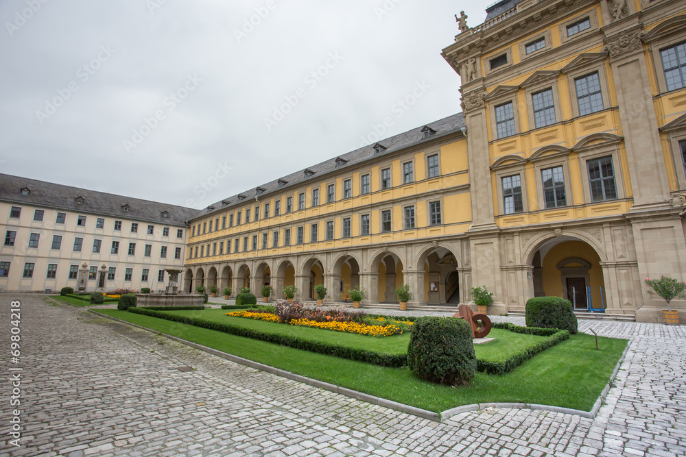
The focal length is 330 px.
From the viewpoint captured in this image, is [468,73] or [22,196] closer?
[468,73]

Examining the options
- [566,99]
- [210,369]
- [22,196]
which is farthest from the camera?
[22,196]

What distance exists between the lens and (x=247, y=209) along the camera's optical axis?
41.6m

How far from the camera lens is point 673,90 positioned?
15016 mm

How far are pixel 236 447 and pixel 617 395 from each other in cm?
615

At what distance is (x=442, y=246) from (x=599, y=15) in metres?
14.9

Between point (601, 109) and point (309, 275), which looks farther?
point (309, 275)

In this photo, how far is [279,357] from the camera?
8.08 meters

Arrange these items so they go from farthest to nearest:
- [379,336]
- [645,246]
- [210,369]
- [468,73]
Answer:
[468,73] → [645,246] → [379,336] → [210,369]

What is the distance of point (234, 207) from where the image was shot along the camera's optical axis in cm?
4362

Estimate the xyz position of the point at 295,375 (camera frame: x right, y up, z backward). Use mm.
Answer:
(-970, -2986, -6723)

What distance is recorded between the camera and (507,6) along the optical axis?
22.2 meters

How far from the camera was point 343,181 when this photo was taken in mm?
30156

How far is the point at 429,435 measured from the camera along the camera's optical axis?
4.23 metres

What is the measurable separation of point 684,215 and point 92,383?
21117 mm

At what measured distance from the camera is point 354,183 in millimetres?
29156

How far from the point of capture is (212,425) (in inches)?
177

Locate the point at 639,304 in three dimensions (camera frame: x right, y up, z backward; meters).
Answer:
(13.32, -3.43, -14.88)

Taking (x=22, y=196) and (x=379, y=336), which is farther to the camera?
(x=22, y=196)

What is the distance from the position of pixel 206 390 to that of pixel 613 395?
7102mm

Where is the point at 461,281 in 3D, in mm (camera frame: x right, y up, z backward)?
(7520, -3400, -21000)

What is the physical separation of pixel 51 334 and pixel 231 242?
32060mm

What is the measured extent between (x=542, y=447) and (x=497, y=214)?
17.5 m
